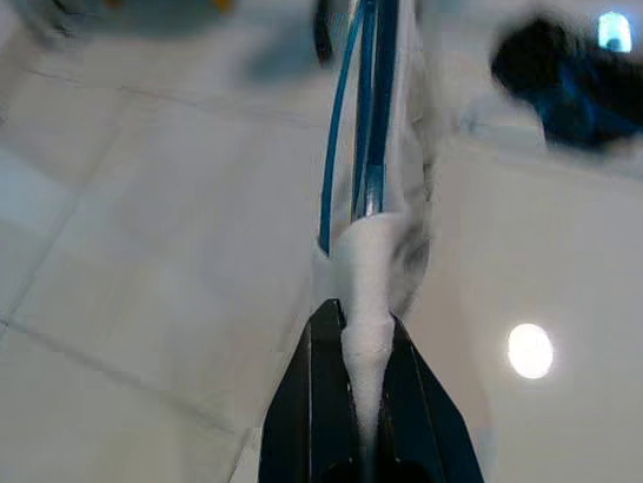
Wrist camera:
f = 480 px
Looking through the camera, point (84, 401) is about 0.794 m away.
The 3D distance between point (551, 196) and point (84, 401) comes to 0.844 m.
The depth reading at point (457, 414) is 0.073 m.
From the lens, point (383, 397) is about 0.074 m away.
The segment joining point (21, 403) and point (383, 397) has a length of 0.964 m.
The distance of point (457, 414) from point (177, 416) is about 0.774 m.
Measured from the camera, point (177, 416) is 0.757 m away.
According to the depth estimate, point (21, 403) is 0.824 m from the camera.
